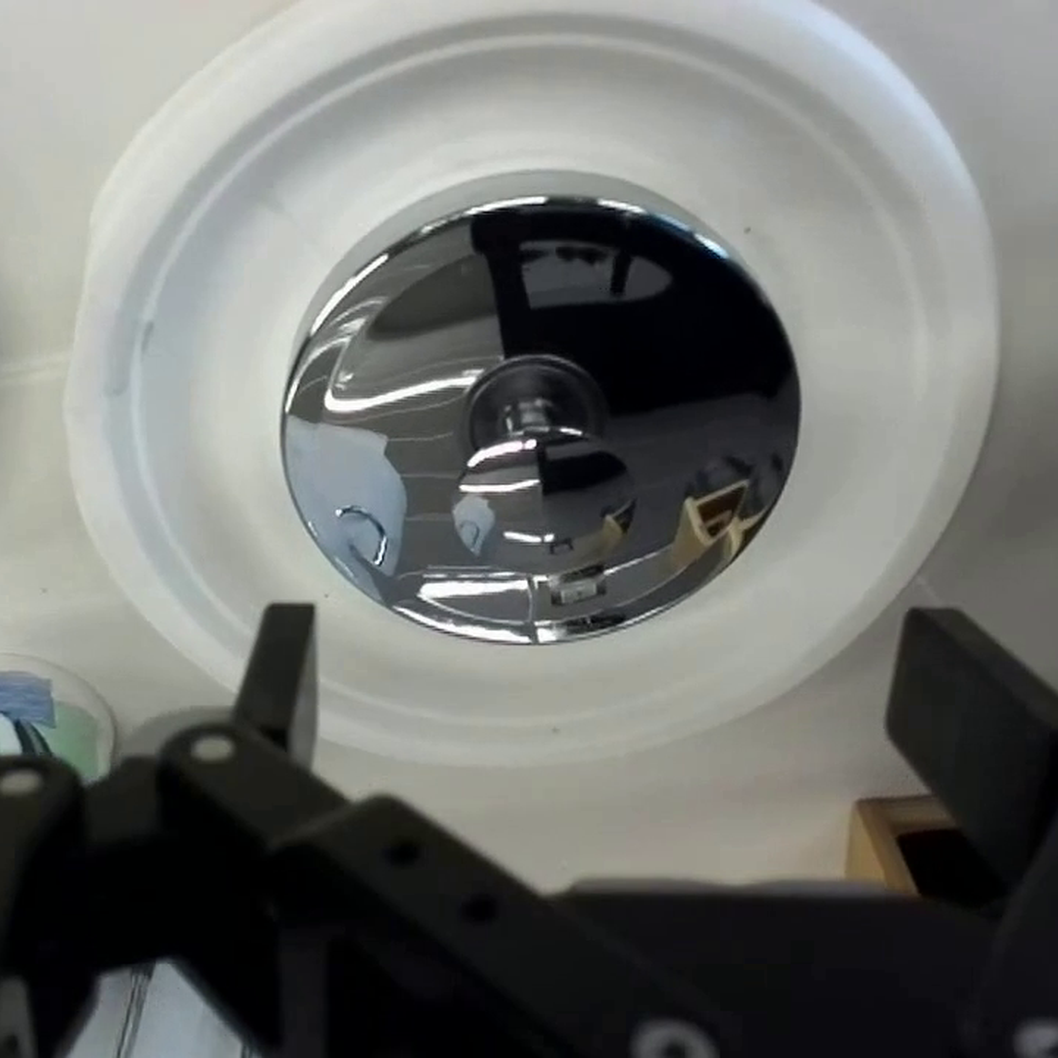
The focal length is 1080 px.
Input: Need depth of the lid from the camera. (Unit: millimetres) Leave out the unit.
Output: 286
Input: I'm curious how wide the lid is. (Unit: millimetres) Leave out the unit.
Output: 130
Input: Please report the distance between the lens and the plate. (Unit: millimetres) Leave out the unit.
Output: 268
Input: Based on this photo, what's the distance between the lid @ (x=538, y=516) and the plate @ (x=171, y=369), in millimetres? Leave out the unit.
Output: 102
